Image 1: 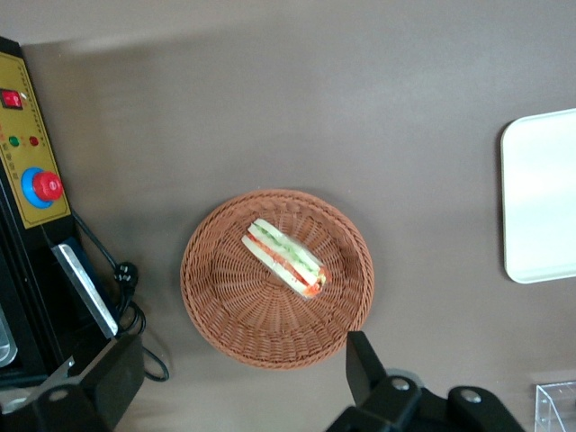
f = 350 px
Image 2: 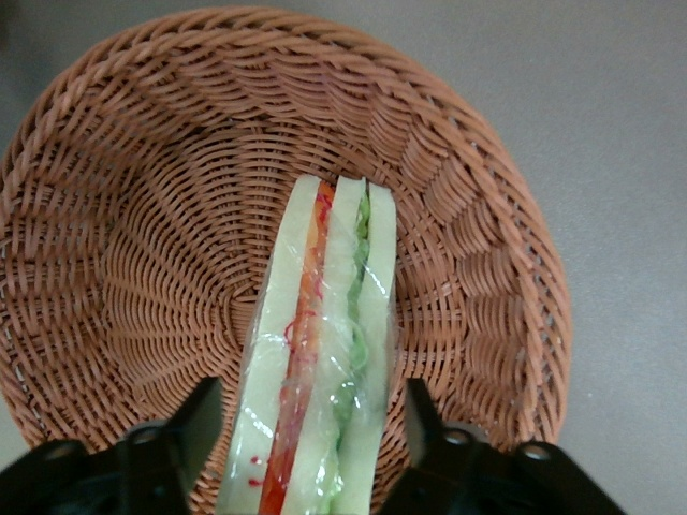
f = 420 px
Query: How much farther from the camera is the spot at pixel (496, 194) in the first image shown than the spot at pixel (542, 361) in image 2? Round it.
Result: 38 cm
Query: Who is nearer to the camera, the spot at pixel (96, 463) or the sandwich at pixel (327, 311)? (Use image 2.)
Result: The spot at pixel (96, 463)
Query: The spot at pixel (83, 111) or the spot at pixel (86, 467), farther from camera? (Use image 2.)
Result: The spot at pixel (83, 111)
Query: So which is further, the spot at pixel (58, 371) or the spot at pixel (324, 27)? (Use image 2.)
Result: The spot at pixel (58, 371)
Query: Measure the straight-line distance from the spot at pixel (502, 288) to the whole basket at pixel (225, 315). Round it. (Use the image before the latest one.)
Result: 46 cm
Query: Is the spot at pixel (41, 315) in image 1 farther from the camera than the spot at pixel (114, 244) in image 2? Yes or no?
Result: Yes
